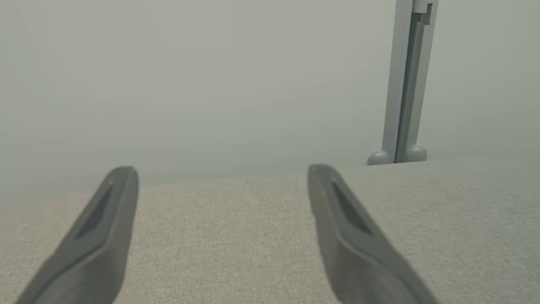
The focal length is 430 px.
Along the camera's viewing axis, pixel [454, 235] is 38.1 centimeters out.
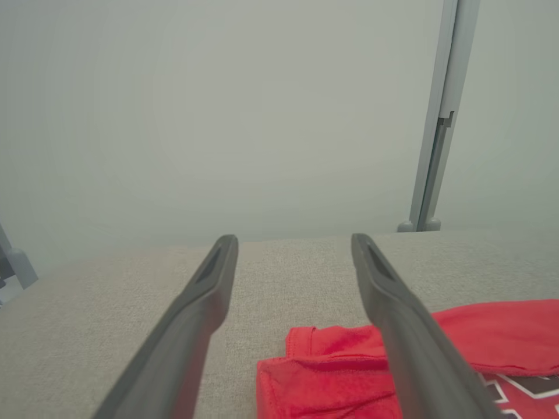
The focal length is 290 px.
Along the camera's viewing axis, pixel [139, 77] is 56.8 centimeters out.
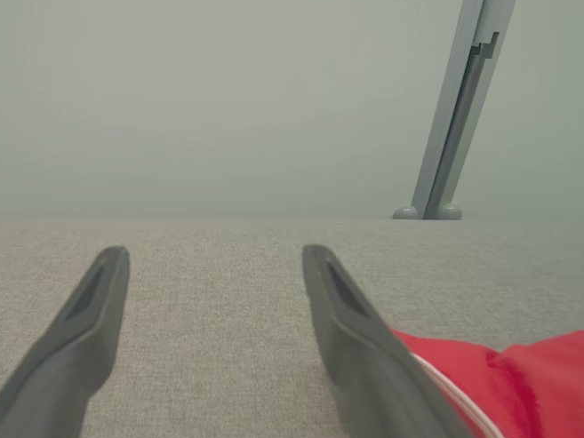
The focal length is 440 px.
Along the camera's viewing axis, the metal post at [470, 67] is 67.5 centimeters out.
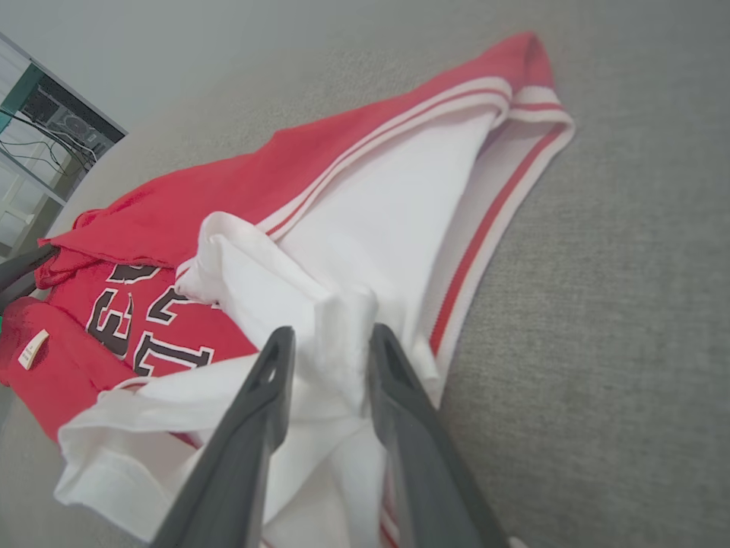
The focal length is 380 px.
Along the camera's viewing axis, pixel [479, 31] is 20.4 centimeters out.
